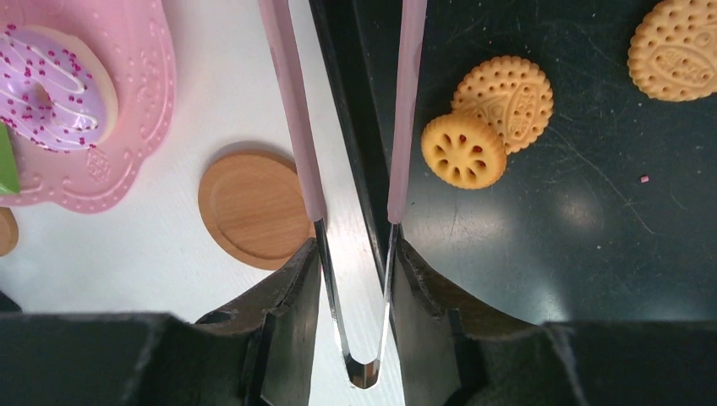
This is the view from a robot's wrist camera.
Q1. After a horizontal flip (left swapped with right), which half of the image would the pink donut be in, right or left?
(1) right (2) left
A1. 1

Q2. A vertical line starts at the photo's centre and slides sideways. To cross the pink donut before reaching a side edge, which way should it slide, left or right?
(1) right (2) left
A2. 2

